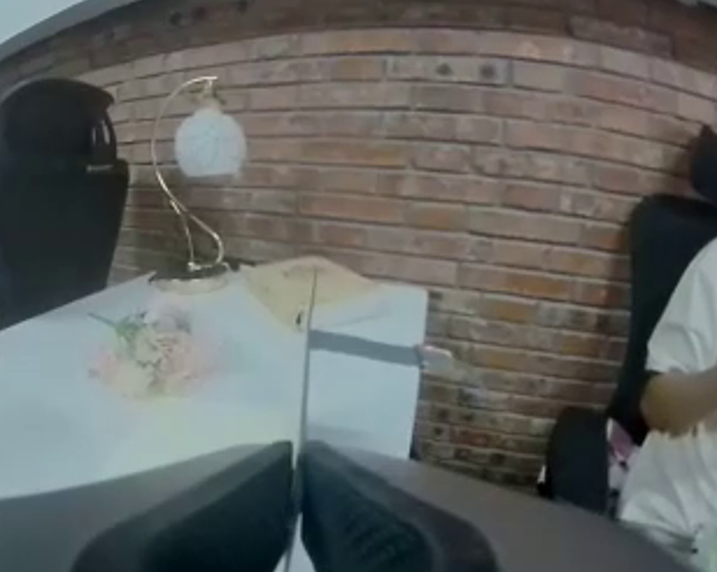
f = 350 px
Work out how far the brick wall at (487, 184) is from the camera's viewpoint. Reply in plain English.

68.3 cm.

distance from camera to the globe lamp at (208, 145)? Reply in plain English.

It's about 53.5 cm away.

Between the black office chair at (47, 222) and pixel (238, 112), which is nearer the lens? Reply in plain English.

The black office chair at (47, 222) is closest.

